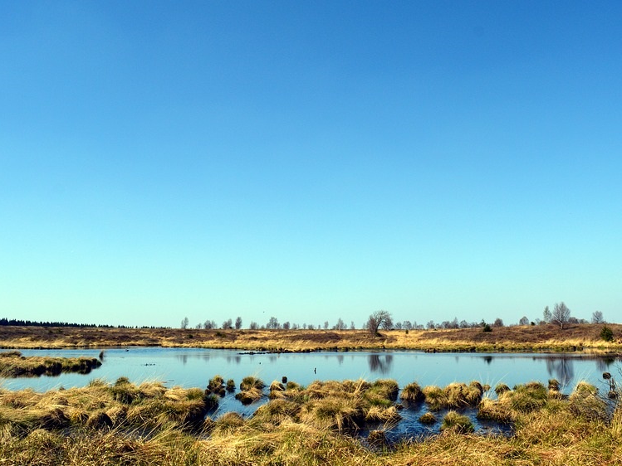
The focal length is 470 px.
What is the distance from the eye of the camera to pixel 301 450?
10.3 meters

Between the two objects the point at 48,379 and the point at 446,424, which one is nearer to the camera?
the point at 446,424

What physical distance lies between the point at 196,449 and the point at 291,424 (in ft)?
17.4

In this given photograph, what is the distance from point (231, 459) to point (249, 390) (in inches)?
645

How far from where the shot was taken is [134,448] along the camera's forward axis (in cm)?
957

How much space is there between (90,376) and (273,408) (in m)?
22.5

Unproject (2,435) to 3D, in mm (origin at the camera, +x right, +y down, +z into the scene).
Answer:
(-8577, 5664, 13152)

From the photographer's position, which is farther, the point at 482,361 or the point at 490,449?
the point at 482,361

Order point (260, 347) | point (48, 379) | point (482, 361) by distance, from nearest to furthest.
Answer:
point (48, 379) < point (482, 361) < point (260, 347)

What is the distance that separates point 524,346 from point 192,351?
4843 cm

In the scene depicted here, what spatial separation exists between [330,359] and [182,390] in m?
30.8

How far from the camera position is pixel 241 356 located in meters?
59.0

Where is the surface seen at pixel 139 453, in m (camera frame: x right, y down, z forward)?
(-3.39, 4.39, 9.37)

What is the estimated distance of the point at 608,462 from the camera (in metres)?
8.98

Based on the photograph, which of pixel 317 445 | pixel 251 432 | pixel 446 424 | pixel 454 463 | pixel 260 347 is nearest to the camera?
pixel 454 463

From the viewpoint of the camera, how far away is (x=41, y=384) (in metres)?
29.3

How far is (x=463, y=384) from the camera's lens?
24010 mm

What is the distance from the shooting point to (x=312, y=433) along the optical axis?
1330 centimetres

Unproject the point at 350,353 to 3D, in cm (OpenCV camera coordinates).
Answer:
(522, 1627, 6367)

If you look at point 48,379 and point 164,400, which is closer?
point 164,400

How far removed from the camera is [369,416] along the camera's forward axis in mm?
18742

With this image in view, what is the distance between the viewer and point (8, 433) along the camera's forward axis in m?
12.8

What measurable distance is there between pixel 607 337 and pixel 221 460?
7037cm
